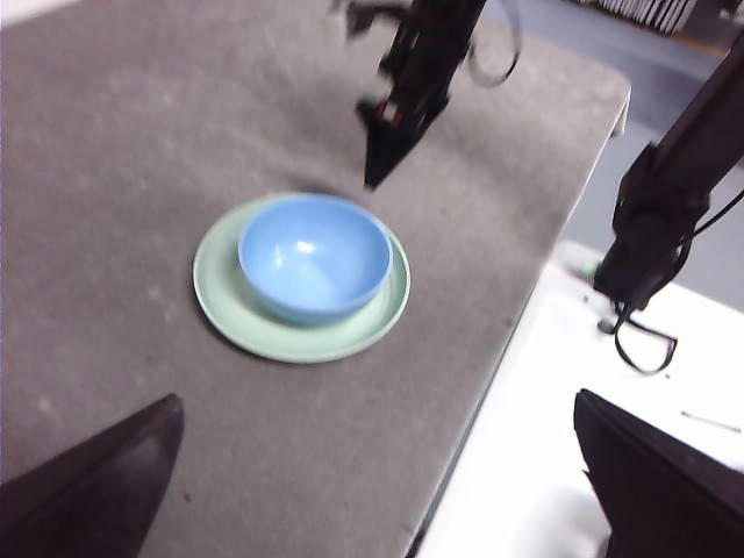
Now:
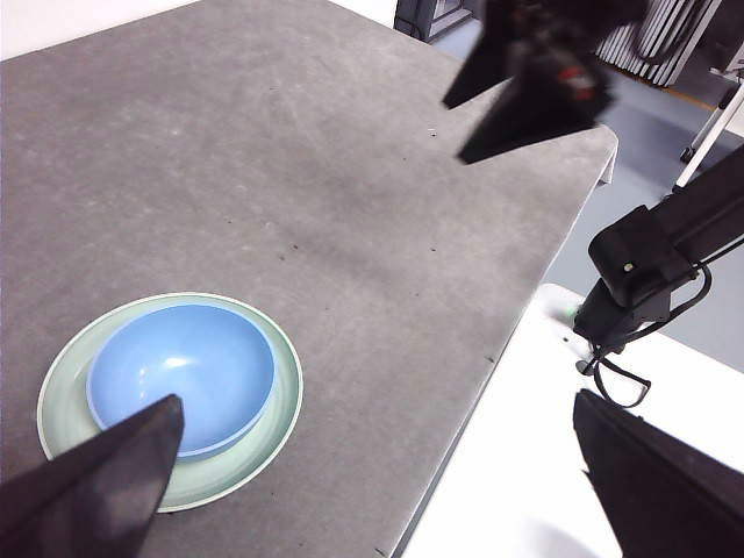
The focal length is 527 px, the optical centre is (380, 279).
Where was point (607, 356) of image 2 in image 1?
[631, 315]
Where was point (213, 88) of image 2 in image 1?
[204, 52]
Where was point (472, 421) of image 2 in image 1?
[493, 388]
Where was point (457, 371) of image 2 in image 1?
[474, 337]
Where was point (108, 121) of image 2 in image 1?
[96, 92]
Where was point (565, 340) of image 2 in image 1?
[585, 299]
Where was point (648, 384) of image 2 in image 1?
[674, 342]
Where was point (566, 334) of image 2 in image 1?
[586, 292]
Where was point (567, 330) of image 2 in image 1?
[587, 288]
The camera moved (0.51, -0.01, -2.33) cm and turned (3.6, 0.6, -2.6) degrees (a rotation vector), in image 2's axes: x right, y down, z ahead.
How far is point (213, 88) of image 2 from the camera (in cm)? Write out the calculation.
Same point in image 1: (204, 52)
Lens distortion: small
Without the rotation = (204, 52) rotated by (-3.6, -0.6, 2.6) degrees = (212, 82)
Parallax in y = 82 − 88 = -6 px, too small to triangulate
Estimated depth ≈ 79.2 cm
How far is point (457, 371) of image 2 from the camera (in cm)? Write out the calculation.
Same point in image 1: (474, 337)
Lens distortion: small
Without the rotation = (474, 337) rotated by (-3.6, -0.6, 2.6) degrees = (466, 375)
Parallax in x = 466 − 457 = 9 px, too small to triangulate
Estimated depth ≈ 52.6 cm
